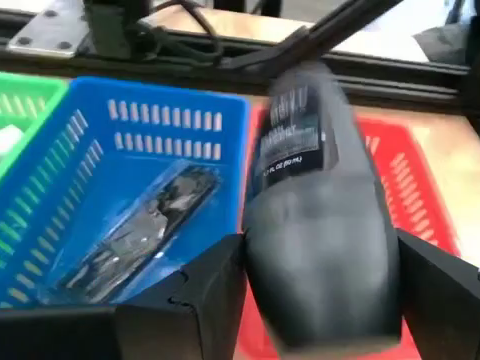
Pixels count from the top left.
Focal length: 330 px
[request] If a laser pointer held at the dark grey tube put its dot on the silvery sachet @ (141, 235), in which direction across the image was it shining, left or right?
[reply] left
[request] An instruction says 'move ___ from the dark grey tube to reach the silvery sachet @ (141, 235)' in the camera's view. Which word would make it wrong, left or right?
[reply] right
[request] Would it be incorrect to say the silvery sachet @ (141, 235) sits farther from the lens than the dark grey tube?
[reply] no
